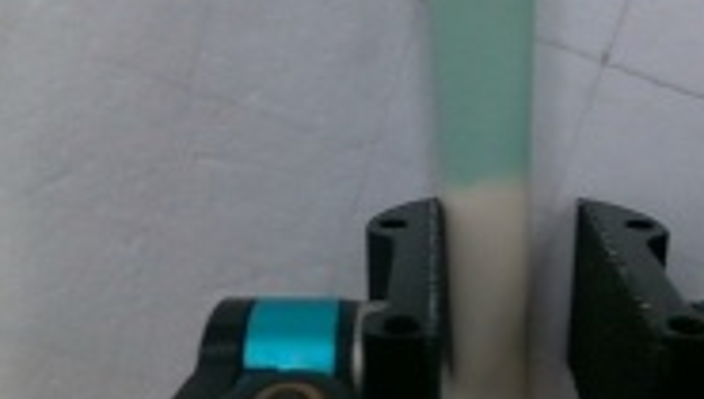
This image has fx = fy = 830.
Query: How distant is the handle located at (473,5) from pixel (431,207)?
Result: 0.025 meters
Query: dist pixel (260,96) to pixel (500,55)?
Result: 0.031 meters
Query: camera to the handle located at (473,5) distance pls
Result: 0.101 meters
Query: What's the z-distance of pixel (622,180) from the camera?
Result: 0.104 meters
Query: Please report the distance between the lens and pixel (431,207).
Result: 0.097 meters
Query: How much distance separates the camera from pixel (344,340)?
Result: 0.075 meters
